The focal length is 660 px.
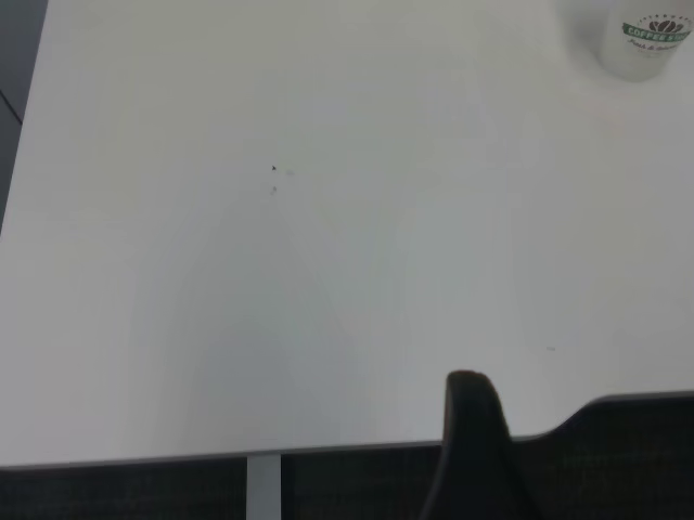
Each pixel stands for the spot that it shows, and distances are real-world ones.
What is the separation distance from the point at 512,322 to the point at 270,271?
0.638 ft

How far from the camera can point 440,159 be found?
578mm

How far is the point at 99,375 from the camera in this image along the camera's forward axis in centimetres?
49.9

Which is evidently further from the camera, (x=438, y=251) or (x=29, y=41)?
(x=29, y=41)

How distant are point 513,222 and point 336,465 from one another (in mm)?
898

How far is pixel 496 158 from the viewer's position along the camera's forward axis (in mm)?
578

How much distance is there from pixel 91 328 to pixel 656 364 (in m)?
0.427

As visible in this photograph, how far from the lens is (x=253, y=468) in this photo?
4.345 feet

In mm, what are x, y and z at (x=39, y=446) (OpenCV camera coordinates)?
(-224, 128, 477)

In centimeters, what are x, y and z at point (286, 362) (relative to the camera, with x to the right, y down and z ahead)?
(-5.1, 7.2, 50.2)

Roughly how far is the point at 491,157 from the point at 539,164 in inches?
1.60

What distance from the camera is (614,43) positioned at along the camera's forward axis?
603 millimetres

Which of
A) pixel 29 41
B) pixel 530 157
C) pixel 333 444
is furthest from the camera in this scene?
pixel 29 41

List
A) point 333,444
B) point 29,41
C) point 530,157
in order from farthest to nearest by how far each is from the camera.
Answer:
point 29,41 → point 530,157 → point 333,444

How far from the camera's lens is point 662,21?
54.5 cm

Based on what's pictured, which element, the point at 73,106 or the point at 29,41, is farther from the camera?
the point at 29,41

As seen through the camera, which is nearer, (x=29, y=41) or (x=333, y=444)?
(x=333, y=444)

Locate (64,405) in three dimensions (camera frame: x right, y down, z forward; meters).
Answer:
(-0.212, 0.101, 0.490)

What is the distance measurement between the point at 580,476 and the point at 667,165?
2.988 feet

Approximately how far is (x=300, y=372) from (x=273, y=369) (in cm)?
2.1

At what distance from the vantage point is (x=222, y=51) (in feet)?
2.080

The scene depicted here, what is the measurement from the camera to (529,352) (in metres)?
0.502

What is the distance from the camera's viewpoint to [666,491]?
1301mm
